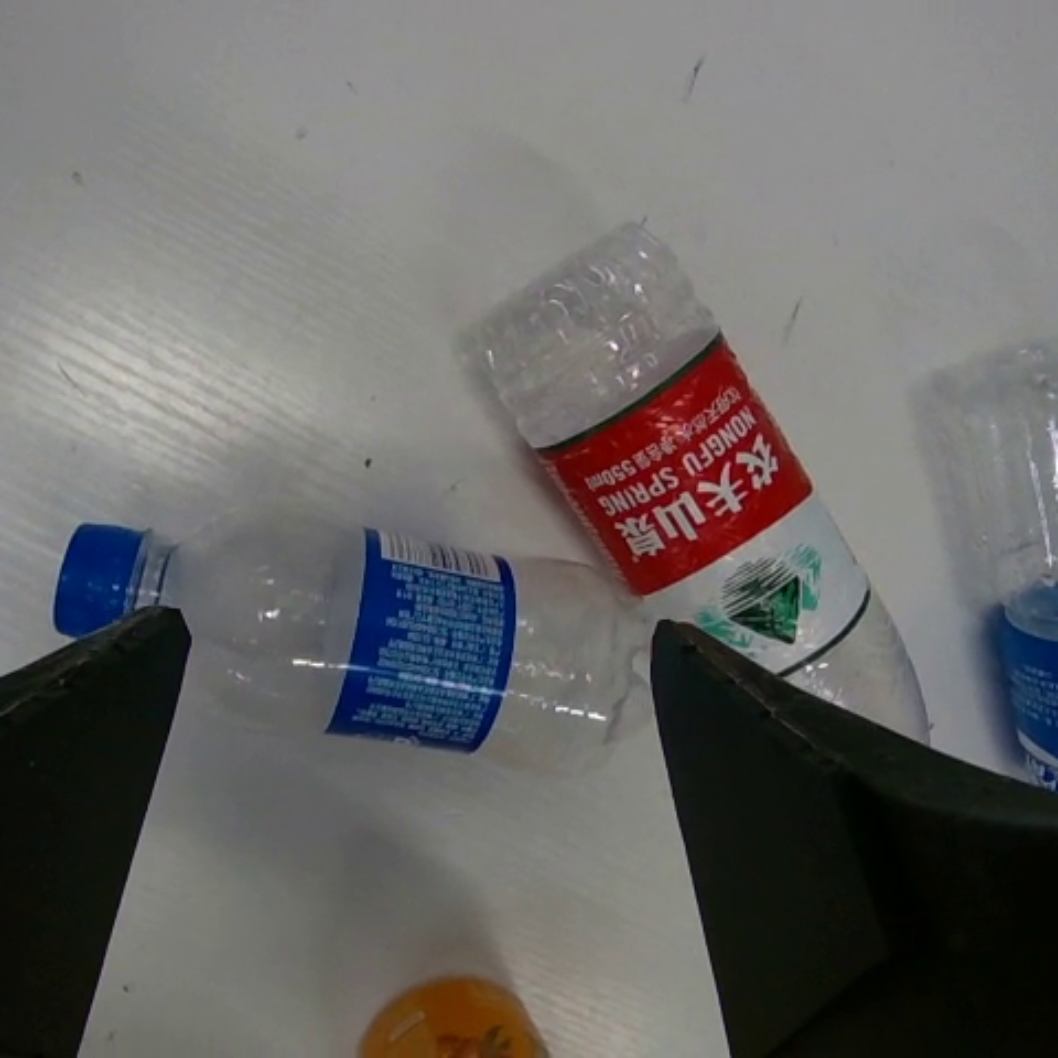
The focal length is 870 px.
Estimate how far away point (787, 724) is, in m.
0.095
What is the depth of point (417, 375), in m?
0.266
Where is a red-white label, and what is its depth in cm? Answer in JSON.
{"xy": [675, 483], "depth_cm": 22.5}
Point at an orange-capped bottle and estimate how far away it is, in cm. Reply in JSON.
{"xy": [455, 1015], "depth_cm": 26.2}
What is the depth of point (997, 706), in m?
0.328
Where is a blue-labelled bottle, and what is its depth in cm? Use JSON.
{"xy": [338, 629], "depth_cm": 21.0}
